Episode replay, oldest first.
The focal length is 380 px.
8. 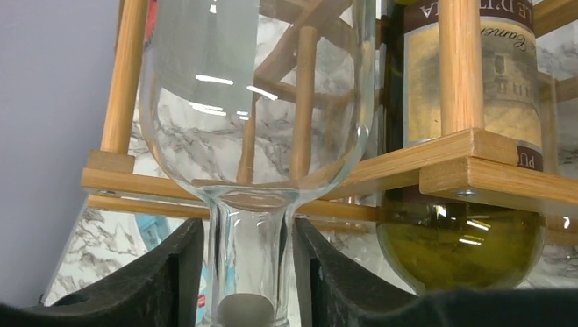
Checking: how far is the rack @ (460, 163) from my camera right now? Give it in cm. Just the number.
11.7
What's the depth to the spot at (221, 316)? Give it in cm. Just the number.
12.4
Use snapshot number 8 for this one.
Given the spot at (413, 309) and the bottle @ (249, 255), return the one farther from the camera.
bottle @ (249, 255)
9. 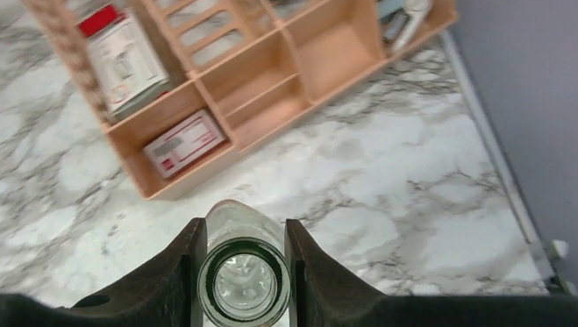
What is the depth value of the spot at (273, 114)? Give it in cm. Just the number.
37.2
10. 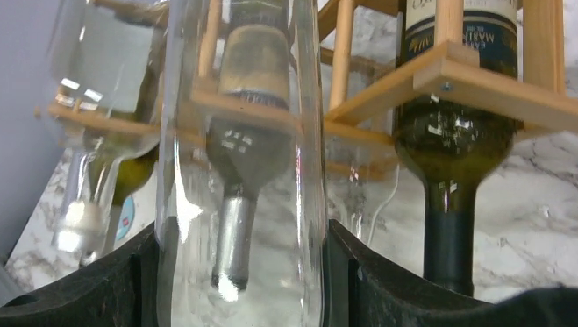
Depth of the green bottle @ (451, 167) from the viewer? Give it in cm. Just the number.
23.7
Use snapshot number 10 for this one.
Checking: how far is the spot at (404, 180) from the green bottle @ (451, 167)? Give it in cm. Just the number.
17.6
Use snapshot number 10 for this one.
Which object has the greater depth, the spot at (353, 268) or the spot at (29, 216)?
spot at (29, 216)
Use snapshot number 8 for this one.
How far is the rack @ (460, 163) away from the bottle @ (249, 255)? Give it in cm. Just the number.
7.2
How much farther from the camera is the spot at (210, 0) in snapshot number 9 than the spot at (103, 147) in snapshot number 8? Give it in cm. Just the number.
22.0
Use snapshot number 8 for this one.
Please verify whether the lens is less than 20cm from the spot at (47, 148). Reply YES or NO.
NO
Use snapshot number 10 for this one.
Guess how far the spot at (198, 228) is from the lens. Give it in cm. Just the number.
10.9
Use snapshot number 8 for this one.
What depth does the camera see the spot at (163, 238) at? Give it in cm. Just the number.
41.7
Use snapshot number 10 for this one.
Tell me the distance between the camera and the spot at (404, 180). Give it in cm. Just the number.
41.0
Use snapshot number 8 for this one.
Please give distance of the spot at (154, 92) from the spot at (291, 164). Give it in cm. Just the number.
5.2
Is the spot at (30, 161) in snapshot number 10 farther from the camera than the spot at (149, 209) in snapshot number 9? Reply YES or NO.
YES
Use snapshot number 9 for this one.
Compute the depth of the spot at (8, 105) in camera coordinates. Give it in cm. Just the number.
36.4
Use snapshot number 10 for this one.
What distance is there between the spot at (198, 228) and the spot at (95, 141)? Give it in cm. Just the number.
19.1
